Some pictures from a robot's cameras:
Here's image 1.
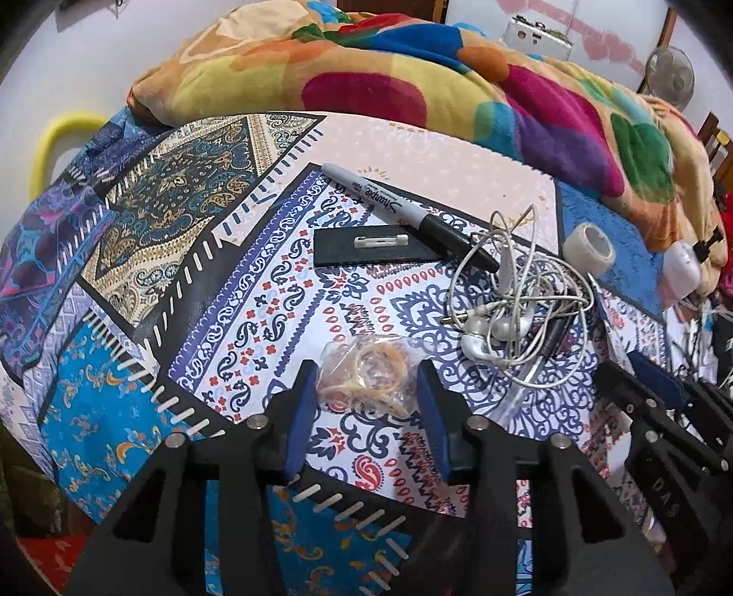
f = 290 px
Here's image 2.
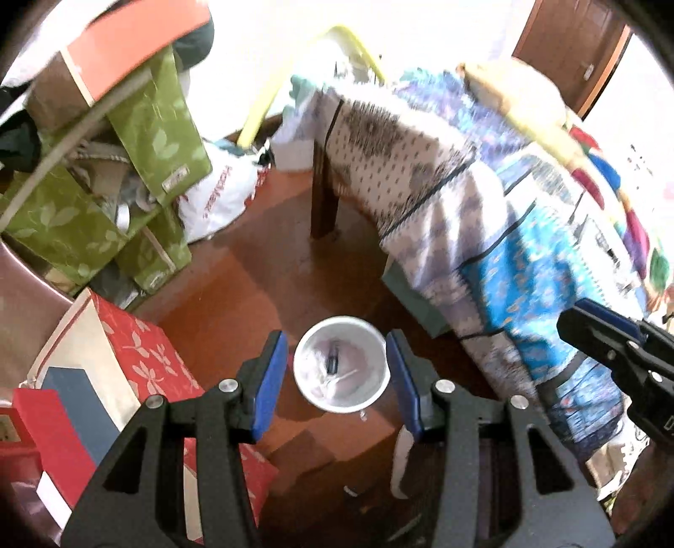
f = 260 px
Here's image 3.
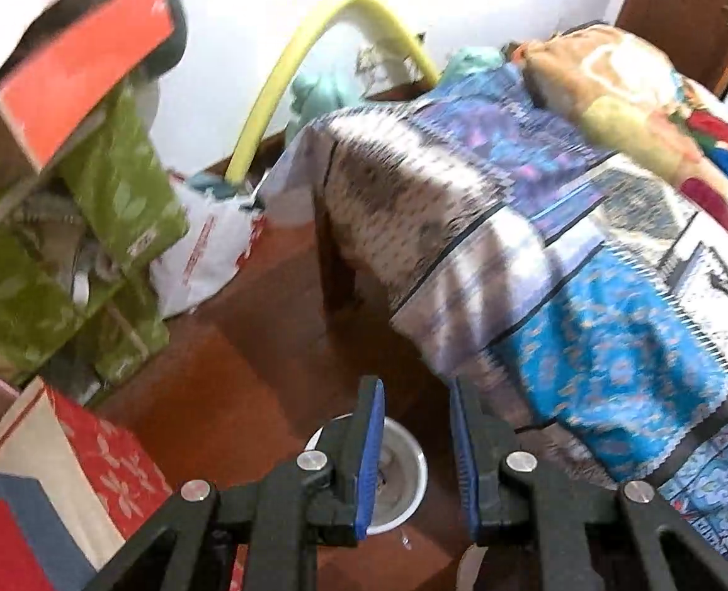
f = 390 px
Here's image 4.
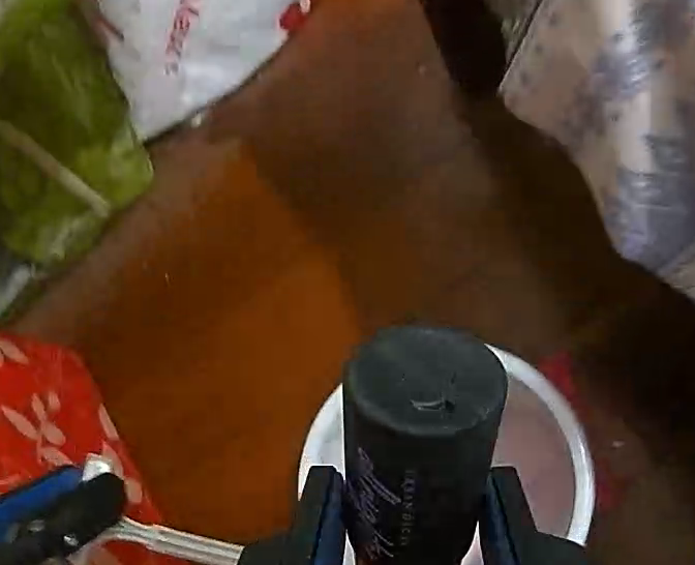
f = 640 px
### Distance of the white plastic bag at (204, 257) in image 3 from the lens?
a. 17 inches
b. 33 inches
b. 33 inches

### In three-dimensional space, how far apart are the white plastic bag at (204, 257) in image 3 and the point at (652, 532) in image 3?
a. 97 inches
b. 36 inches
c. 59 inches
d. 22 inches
b. 36 inches

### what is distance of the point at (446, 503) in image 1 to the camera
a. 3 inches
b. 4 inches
b. 4 inches

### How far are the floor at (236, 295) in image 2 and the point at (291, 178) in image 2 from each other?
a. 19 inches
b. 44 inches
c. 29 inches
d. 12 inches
a. 19 inches

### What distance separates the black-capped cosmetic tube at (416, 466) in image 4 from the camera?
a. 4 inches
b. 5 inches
a. 4 inches

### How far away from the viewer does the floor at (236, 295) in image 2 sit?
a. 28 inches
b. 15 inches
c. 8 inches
a. 28 inches

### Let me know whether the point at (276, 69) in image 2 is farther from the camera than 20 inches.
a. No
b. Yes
b. Yes

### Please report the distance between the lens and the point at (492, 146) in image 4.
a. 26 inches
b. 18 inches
a. 26 inches

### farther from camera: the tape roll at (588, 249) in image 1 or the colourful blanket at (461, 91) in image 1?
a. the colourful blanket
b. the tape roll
a. the colourful blanket

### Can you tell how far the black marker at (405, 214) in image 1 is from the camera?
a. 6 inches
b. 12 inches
a. 6 inches

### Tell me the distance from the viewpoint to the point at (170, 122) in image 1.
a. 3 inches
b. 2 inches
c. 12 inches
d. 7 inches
c. 12 inches

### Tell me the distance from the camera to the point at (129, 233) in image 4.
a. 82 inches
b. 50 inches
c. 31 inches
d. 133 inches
c. 31 inches

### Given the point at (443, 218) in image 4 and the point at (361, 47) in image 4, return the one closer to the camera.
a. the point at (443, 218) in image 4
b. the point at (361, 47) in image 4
a. the point at (443, 218) in image 4

